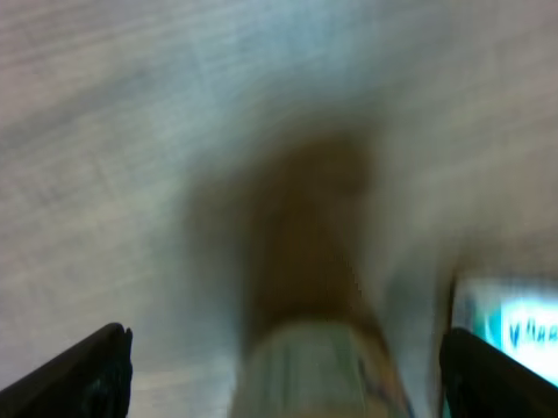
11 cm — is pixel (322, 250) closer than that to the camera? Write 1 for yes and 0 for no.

0

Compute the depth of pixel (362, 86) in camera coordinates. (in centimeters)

13.1

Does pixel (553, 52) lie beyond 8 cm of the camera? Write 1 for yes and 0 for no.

1

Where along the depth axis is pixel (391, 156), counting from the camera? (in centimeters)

13.6

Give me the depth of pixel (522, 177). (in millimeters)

135

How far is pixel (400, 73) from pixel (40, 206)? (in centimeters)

14.2

